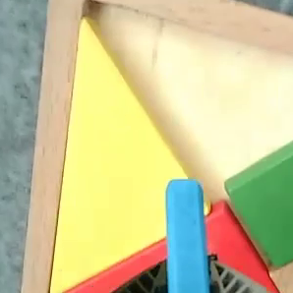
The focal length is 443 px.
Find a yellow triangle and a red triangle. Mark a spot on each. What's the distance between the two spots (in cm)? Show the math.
Yellow triangle: pixel (110, 179), depth ~ 14.5 cm
Red triangle: pixel (233, 253), depth ~ 15.5 cm
Gap across the image ~ 4.8 cm
Depth gap = 15.5 - 14.5 = 1.0 cm
Total distance = sqrt(gap across the image**2 + depth gap**2) = sqrt(4.8**2 + 1.0**2) = 4.9 cm
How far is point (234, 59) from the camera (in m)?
0.14
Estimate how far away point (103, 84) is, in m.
0.13
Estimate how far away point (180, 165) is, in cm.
14.2
